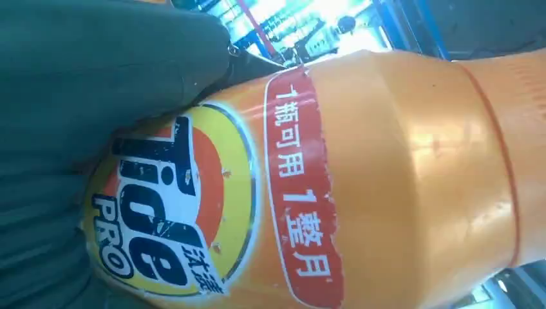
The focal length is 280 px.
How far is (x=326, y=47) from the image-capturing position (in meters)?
2.924

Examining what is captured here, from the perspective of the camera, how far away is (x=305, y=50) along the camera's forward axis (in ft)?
9.534

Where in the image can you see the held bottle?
(360, 180)
